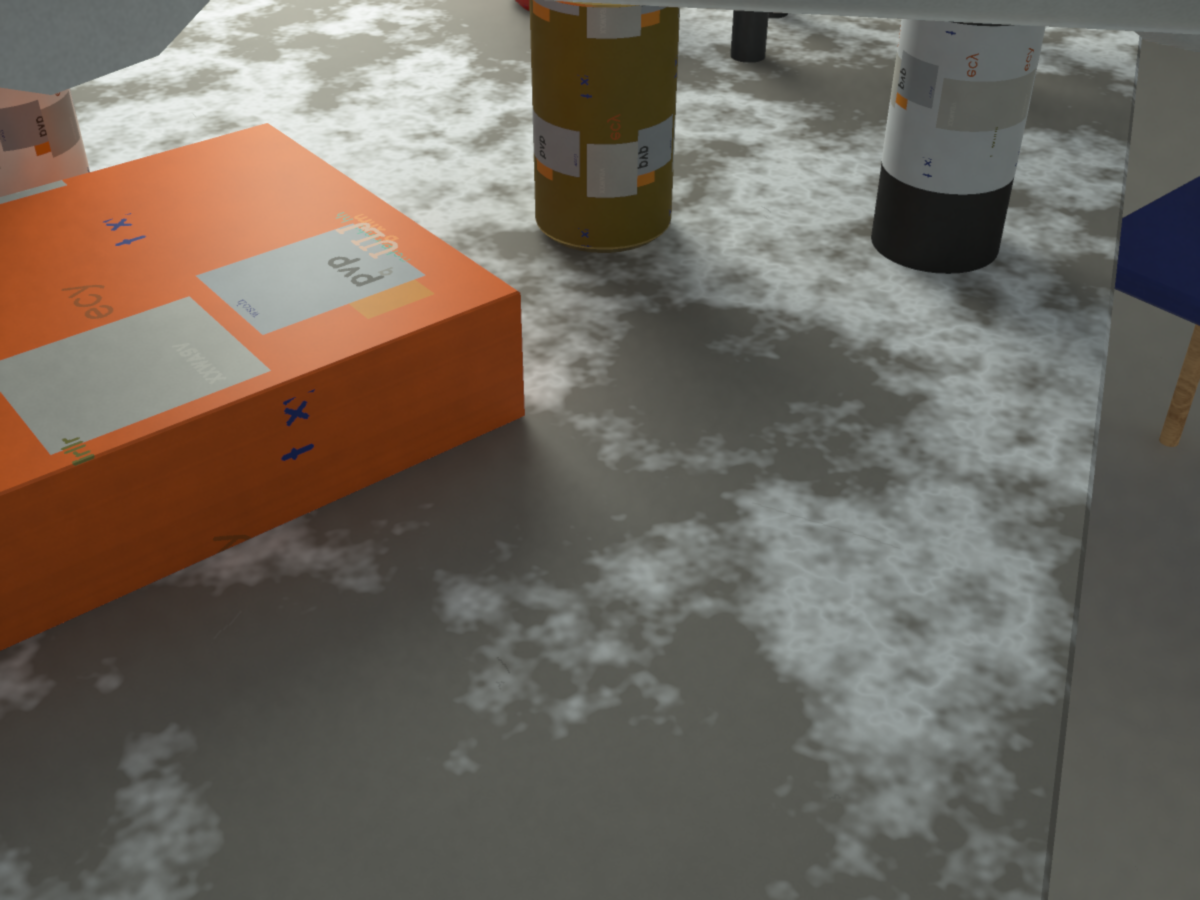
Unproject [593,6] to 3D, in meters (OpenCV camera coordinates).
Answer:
(-0.003, -0.184, 0.558)

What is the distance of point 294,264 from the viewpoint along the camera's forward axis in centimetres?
50.6

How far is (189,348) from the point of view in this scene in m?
0.46

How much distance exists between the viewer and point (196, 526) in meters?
0.45

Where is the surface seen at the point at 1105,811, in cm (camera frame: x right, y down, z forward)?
(55.7, 39.8, 148.0)

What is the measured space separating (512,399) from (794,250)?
7.41 inches

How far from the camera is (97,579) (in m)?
0.43

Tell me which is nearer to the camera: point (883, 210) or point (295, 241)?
point (295, 241)

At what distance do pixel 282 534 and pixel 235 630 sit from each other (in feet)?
0.16

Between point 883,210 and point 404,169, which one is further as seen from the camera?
point 404,169

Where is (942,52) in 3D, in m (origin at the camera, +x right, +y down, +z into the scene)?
(0.143, -0.166, 0.560)

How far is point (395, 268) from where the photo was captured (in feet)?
1.65

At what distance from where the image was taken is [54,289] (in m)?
0.49

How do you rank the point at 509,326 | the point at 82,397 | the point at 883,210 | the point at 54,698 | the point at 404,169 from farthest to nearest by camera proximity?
the point at 404,169 > the point at 883,210 > the point at 509,326 > the point at 82,397 > the point at 54,698

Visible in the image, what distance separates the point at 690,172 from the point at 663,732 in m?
0.38

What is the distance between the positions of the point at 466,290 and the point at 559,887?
0.735 feet

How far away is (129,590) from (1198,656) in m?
1.54

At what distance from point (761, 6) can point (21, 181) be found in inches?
18.39

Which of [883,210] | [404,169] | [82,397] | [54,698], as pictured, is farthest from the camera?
[404,169]

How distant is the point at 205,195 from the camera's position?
21.70 inches

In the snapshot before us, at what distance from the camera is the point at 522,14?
0.89 m

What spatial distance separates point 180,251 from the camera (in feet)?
1.68
